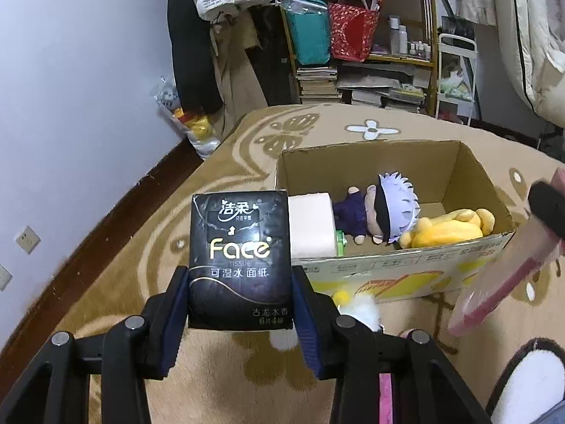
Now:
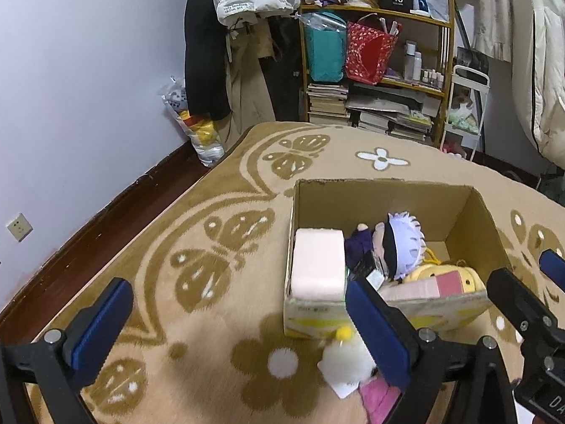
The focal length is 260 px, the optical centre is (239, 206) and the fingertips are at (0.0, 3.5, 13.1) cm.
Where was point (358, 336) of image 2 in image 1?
[355, 299]
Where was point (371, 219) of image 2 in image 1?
[361, 182]
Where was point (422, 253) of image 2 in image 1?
[416, 215]
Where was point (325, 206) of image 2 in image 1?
[312, 174]
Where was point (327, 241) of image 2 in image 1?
[313, 203]
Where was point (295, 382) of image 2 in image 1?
[297, 353]
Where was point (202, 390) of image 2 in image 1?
[205, 368]
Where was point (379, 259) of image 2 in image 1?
[372, 222]
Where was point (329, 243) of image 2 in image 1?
[315, 205]
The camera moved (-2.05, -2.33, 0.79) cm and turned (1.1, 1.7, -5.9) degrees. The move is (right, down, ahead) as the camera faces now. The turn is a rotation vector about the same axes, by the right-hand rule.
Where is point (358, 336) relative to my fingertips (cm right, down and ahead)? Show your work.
In image 1: (355, 299)
Lens distortion: too large to triangulate
Depth ≈ 20.2 cm
Right of the camera ≈ 11.1 cm
Down from the camera ≈ 12.2 cm
Offset = (right, down, depth) − fingertips = (11.1, 12.2, 20.2) − (0.0, 3.5, 13.1) = (11.1, 8.7, 7.1) cm
If I closed now, would that point be between the fingertips? no
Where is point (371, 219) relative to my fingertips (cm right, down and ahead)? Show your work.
In image 1: (361, 182)
Lens distortion: too large to triangulate
Depth ≈ 29.7 cm
Right of the camera ≈ 16.6 cm
Down from the camera ≈ 1.7 cm
Offset = (right, down, depth) − fingertips = (16.6, 1.7, 29.7) − (0.0, 3.5, 13.1) = (16.6, -1.8, 16.6) cm
If I closed now, would that point be between the fingertips? no
